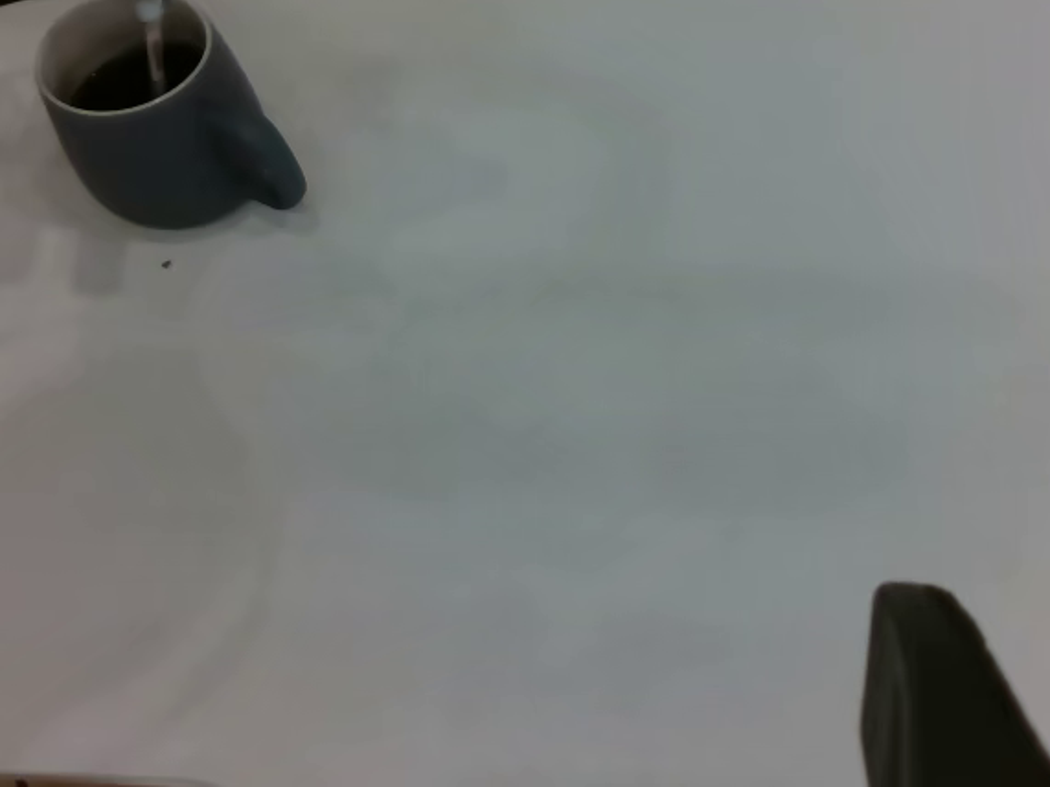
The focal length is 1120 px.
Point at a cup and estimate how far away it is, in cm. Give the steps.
Location: (177, 160)
Edges: (78, 171), (243, 71)
Apparent span = √((243 - 78)² + (171 - 71)²) = 193 px
Actual span ≈ 9.4 cm
Distance from the camera = focal length × actual span / apparent span = 1120 × 9.4 / 193 = 54.5 cm
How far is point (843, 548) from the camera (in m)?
0.494
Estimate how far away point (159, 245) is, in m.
0.572
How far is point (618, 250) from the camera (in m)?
0.570
